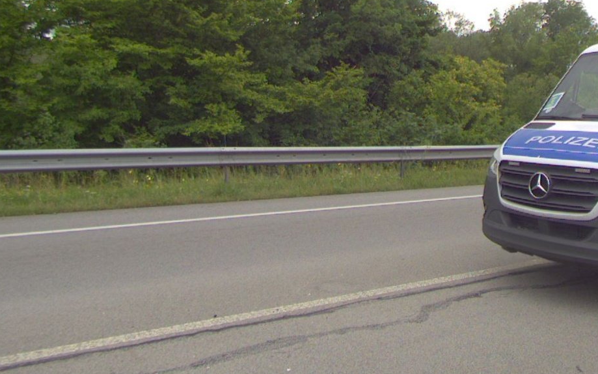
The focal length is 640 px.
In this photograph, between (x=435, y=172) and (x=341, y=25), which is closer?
(x=435, y=172)

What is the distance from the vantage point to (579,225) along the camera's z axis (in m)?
4.89

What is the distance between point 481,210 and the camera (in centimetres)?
569

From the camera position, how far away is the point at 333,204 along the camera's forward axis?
9.63 m

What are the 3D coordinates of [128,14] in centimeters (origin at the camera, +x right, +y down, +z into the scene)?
(-437, -428, 1651)

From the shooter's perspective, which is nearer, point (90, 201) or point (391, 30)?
point (90, 201)

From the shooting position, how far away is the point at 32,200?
30.9 ft

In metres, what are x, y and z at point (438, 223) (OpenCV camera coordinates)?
(1.84, 0.45, 8.39)

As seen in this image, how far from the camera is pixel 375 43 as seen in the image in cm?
2318

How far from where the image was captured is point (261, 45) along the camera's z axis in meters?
20.1

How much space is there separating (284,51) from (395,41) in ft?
13.9

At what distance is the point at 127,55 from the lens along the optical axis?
1584 cm

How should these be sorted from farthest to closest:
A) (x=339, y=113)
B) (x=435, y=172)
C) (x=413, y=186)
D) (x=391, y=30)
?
(x=391, y=30)
(x=339, y=113)
(x=435, y=172)
(x=413, y=186)

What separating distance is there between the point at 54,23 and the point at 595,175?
1339cm

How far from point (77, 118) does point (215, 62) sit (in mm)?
3323

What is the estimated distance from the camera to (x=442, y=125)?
59.4 ft

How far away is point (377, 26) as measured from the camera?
20.4m

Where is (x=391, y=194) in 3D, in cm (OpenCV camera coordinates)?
(157, 12, 1087)

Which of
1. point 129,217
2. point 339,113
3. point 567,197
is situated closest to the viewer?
point 567,197

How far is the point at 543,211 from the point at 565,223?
0.63ft

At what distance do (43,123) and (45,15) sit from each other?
2.76 m

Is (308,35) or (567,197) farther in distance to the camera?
(308,35)

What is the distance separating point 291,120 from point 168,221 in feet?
29.5
